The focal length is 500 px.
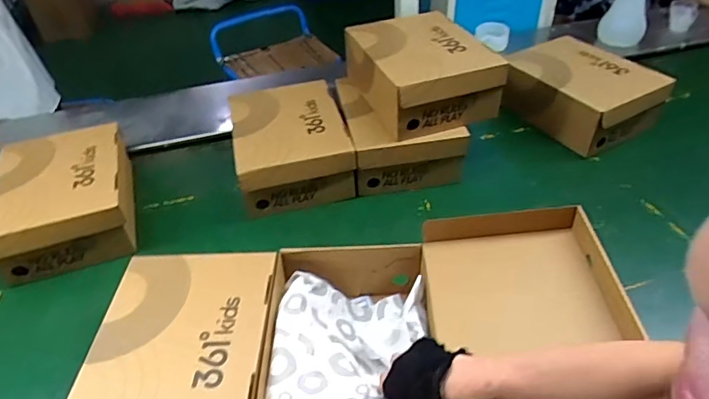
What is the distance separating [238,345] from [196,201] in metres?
0.47

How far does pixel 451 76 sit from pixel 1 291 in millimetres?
838

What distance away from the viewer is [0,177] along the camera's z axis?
2.914 feet

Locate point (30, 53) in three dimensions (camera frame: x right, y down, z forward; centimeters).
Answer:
(-80.1, -36.2, 124.2)

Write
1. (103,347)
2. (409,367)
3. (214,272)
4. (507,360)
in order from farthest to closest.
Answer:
(214,272) → (103,347) → (409,367) → (507,360)

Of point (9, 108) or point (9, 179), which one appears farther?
point (9, 108)

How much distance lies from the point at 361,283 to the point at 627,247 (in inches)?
17.88

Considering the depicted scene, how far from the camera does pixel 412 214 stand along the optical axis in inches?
36.99

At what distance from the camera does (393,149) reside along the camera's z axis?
0.92 metres

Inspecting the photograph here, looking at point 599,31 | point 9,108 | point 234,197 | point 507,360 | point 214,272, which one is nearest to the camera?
point 507,360

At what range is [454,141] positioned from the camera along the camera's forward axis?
94.1 centimetres

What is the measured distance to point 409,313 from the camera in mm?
646

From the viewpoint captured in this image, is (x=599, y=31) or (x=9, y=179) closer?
(x=9, y=179)

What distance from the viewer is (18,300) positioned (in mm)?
840

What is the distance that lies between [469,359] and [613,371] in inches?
5.05

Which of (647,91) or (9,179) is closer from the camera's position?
(9,179)

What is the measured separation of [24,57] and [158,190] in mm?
551

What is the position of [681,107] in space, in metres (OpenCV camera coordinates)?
(0.759, -0.214, 1.165)

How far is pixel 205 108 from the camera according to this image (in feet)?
4.25

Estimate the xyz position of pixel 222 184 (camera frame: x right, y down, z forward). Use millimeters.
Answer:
(-273, -32, 1034)

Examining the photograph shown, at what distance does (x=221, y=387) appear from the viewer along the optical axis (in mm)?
557

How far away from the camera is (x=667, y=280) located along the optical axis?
0.79 meters

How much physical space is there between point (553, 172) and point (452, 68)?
314 mm
